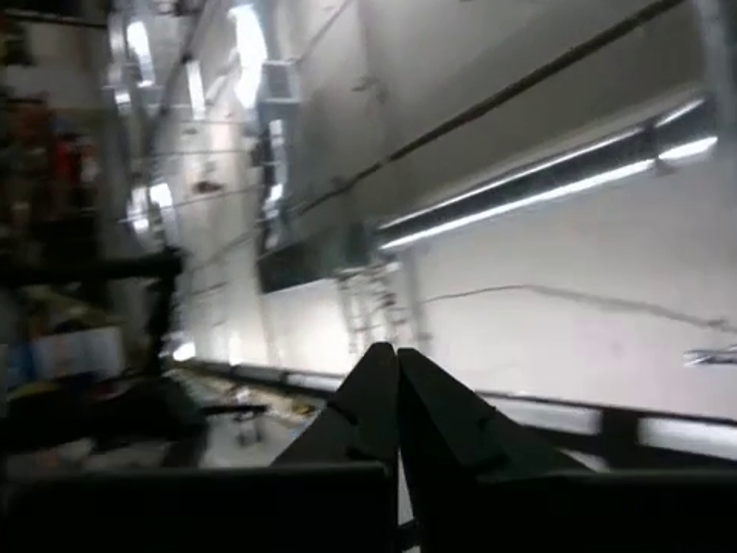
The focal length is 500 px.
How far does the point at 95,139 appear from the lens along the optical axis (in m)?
3.891

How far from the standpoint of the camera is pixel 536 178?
192.6 cm

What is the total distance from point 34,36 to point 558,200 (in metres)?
4.194

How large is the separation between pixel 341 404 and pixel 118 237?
4.240m

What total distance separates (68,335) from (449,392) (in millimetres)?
1269

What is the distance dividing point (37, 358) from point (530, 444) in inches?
50.40

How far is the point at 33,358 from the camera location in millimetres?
1077

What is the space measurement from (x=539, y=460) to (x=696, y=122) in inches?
71.23

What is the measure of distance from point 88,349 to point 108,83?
3.664 meters

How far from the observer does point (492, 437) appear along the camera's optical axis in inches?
2.66

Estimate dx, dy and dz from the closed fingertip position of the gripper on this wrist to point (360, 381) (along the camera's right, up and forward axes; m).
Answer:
(-0.009, 0.003, -0.024)

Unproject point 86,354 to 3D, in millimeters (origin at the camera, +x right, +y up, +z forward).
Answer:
(-662, -182, 1142)

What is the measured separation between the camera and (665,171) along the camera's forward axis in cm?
160.2

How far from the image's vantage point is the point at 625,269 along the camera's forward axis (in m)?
1.723

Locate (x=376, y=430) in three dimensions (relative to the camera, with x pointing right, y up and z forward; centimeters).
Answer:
(0.1, -2.2, 6.9)

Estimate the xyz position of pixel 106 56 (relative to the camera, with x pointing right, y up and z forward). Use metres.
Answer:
(-2.164, 1.820, 4.042)

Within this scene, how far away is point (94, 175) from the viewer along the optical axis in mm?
3828

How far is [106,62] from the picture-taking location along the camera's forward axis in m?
4.032

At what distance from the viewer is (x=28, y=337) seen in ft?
3.652

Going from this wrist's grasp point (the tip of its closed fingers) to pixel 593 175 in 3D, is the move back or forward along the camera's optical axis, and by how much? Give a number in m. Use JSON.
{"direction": "forward", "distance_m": 1.653}

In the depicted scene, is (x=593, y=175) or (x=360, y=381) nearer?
(x=360, y=381)
